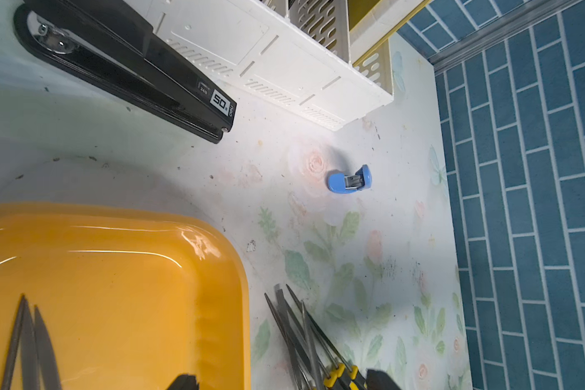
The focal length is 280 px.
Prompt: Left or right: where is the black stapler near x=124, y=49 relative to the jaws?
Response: Left

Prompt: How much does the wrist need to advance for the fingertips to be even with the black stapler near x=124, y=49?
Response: 14.5 centimetres

